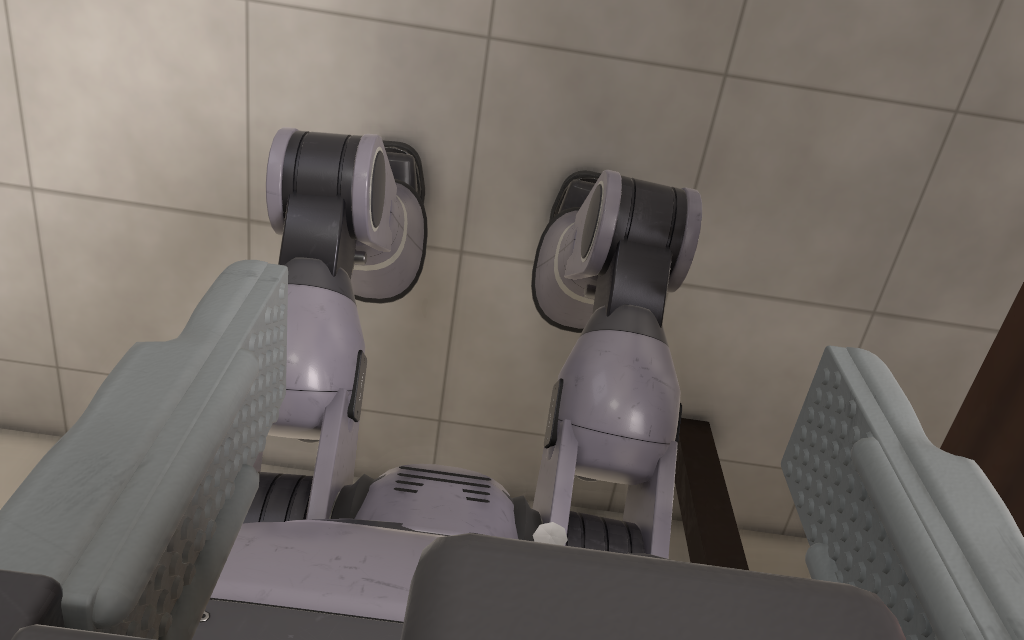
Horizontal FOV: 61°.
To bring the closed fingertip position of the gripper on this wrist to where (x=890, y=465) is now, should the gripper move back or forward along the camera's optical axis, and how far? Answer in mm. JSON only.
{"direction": "back", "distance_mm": 34}

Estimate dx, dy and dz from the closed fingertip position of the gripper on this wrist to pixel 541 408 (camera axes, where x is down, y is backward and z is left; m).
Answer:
(0.143, -1.326, -0.044)

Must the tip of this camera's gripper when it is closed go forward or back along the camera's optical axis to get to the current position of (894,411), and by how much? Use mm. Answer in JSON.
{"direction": "back", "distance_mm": 23}

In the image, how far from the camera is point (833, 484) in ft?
0.464

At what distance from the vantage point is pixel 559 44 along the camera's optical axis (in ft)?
3.867

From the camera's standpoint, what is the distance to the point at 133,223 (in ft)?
4.385

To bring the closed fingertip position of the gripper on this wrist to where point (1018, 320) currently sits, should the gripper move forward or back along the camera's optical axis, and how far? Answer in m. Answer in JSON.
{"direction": "forward", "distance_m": 0.424}

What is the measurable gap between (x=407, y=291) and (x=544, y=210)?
252mm

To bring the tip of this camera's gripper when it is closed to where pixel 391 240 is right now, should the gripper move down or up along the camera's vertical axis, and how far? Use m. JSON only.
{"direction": "up", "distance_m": 0.102}

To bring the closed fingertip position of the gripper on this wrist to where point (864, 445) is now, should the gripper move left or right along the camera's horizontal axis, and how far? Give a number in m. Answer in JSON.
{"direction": "right", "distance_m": 0.046}

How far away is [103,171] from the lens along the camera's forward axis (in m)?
1.295

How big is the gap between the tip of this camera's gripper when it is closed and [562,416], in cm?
64.1

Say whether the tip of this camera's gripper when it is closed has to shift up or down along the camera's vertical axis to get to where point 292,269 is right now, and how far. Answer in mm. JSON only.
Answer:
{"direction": "up", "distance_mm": 56}

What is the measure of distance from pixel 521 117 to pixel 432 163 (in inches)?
5.85

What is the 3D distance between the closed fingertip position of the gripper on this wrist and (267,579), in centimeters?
32.6

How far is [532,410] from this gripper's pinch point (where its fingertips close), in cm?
133.7

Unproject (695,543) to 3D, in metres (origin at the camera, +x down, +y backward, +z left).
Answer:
(0.326, -1.254, -0.267)

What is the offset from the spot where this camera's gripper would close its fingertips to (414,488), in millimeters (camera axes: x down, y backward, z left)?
(133, -569, 89)

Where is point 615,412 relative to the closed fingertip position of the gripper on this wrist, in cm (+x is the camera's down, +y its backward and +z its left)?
(7.3, -60.7, -8.5)

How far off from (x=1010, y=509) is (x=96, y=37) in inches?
47.97
